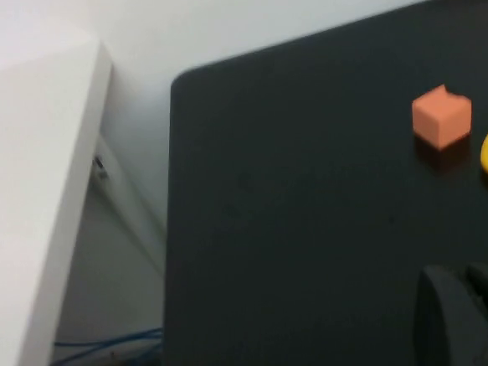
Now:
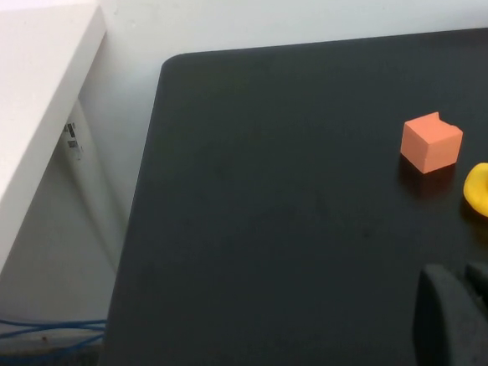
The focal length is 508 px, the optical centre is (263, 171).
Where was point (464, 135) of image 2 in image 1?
[473, 103]
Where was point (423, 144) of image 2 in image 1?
[435, 121]
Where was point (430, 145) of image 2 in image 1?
[441, 121]
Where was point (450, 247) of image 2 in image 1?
[476, 219]
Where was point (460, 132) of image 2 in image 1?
[469, 101]
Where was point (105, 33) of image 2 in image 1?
[112, 64]
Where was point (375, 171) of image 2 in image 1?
[392, 154]
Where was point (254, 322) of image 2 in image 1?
[300, 323]
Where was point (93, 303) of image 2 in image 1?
[150, 313]
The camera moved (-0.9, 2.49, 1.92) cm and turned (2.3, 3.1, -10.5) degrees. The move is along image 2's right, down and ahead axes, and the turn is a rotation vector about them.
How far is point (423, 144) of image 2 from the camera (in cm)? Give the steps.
Match in image 1: (435, 121)
Lens distortion: small
Corrected for the turn = (435, 121) rotated by (-2.3, -3.1, 10.5) degrees = (409, 171)
Shift in y = 171 − 144 = 27 px
Pixels from centre = 171 − 171 = 0 px
Depth = (focal length × move down − pixels from centre × move ahead) ÷ shift = (508 × 2.49 − 0 × 1.92) ÷ 27 = (1264.92 − 0) ÷ 27 = 1264.92 ÷ 27 = 46.8 cm
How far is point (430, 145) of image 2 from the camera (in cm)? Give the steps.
Match in image 1: (441, 121)
Lens distortion: small
Corrected for the turn = (441, 121) rotated by (-2.3, -3.1, 10.5) degrees = (415, 172)
Shift in y = 172 − 145 = 27 px
Pixels from centre = 172 − 171 = 1 px
Depth = (focal length × move down − pixels from centre × move ahead) ÷ shift = (508 × 2.49 − 1 × 1.92) ÷ 27 = (1264.92 − 1.92) ÷ 27 = 1263 ÷ 27 = 46.8 cm
